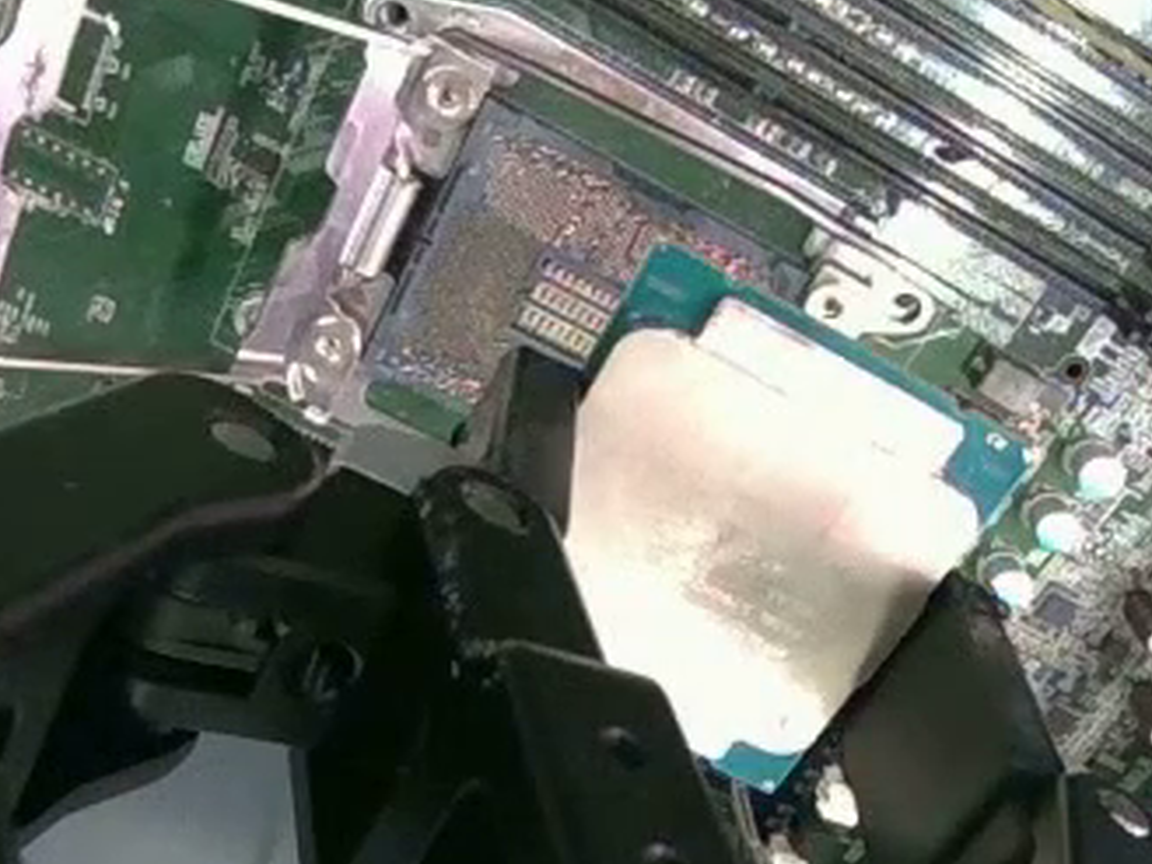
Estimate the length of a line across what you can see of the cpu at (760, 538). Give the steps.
Actual size ≈ 4.2 cm
Edges: (576, 427), (909, 628)
Size in pixels = √((909 − 576)² + (628 − 427)²) = 389 px
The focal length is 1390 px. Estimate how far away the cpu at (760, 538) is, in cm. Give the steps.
Depth = focal length × actual size ÷ size in pixels = 1390 × 4.2 ÷ 389 = 15.0 cm
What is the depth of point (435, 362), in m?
0.239
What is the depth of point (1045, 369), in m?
0.240
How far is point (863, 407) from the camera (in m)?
0.138
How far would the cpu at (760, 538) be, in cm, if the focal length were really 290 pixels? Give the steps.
Depth = focal length × actual size ÷ size in pixels = 290 × 4.2 ÷ 389 = 3.1 cm
